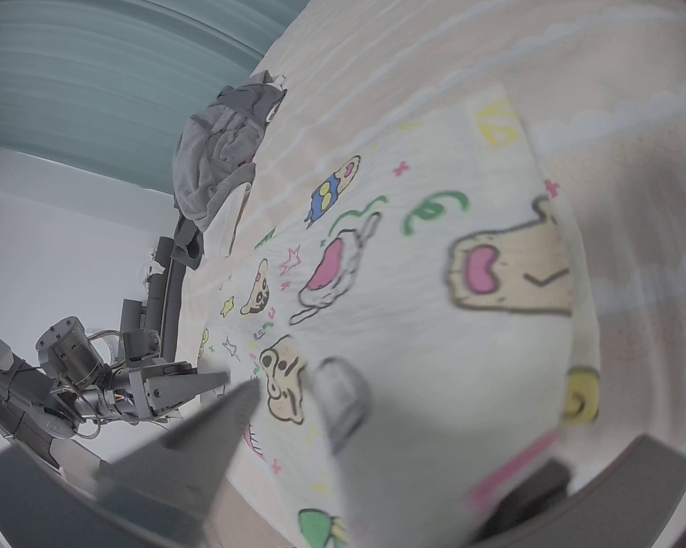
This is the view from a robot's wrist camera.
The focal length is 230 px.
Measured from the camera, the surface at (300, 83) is 318 mm away.
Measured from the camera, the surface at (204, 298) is 437 mm away.
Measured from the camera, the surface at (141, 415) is 136 mm away.
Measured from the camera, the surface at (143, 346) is 185 mm away.
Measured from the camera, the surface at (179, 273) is 1800 mm away.
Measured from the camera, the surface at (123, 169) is 1353 mm away.
